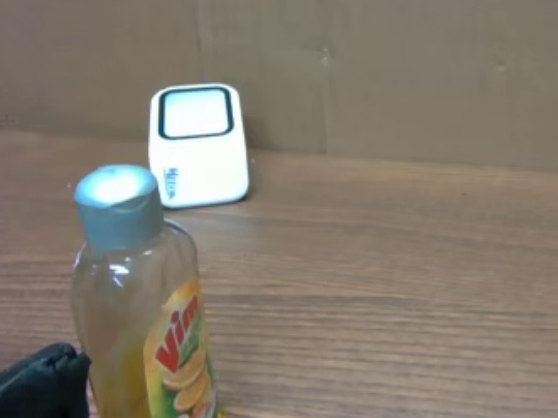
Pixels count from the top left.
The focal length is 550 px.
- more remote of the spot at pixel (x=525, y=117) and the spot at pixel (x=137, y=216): the spot at pixel (x=525, y=117)
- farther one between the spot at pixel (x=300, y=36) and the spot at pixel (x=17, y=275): the spot at pixel (x=300, y=36)
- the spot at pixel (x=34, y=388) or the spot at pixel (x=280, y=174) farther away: the spot at pixel (x=280, y=174)
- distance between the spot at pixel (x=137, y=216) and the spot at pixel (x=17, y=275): 292 mm
